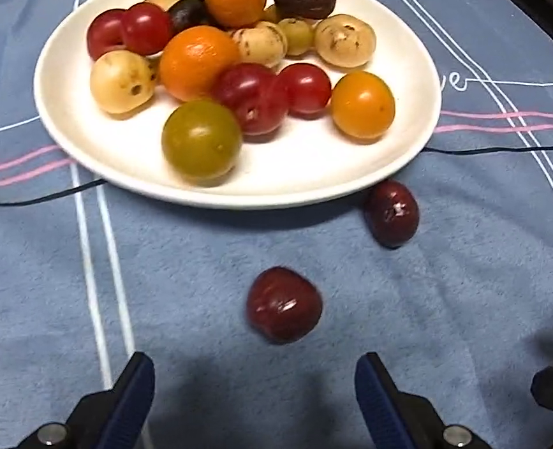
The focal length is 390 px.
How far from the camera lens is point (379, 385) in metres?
0.096

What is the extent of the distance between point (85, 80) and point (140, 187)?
4.54 inches

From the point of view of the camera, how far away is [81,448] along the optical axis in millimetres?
66

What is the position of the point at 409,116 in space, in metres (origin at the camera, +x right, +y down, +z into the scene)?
(0.081, -0.067, 0.224)

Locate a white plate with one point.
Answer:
[101, 151]

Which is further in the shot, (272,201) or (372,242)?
(372,242)

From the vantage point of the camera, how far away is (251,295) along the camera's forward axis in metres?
0.158

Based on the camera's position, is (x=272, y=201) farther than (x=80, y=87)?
No

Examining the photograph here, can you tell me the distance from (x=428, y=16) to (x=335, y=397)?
1.130 ft

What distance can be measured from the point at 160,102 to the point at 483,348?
225mm

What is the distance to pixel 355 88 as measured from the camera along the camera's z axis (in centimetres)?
20.0

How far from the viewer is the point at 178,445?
5.34 inches

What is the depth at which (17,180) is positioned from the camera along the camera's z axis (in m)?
0.188

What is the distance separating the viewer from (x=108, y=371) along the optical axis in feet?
0.485

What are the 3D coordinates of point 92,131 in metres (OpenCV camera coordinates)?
(-0.101, -0.053, 0.195)

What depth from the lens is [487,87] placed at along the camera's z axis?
0.909 feet

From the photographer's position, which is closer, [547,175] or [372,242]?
[372,242]

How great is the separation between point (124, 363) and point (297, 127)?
156 mm
